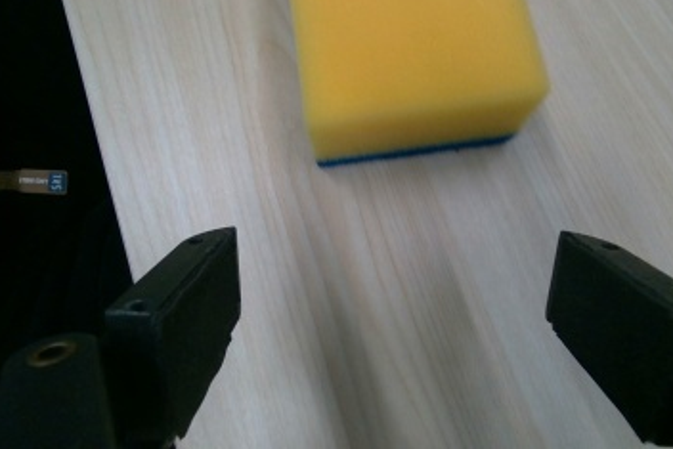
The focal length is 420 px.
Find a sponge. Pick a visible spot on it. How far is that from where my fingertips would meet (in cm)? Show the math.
Where the fingertips would meet: at (385, 243), depth ≈ 11.2 cm
Sponge: at (425, 81), depth ≈ 11.5 cm
Ahead = object depth − fingertip depth = 11.5 − 11.2 = 0.3 cm
Right of the fingertips ≈ 1.1 cm
Down from the fingertips ≈ -4.5 cm
Distance = √(ahead² + right² + down²) = √(0.3² + 1.1² + (-4.5)²) = 4.6 cm
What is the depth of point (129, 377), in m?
0.063
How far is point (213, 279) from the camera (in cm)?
7.9
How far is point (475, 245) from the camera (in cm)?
14.0
